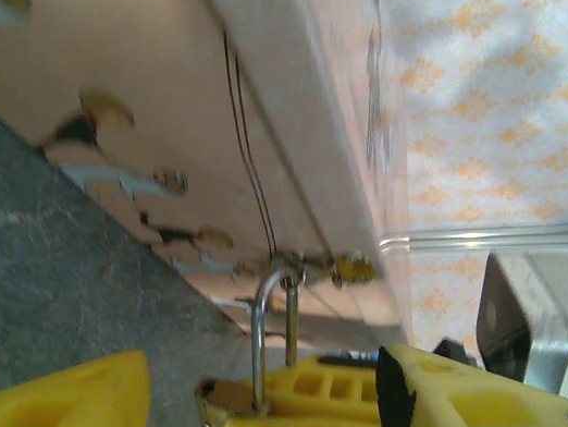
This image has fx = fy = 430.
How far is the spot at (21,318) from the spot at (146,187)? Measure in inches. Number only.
1.9
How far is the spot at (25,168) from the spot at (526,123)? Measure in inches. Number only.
25.7
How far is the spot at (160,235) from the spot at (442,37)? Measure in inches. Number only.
18.5
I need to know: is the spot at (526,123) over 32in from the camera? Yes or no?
no
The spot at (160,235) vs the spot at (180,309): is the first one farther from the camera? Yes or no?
no
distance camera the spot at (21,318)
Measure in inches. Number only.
4.3
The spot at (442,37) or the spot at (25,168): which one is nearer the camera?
spot at (25,168)
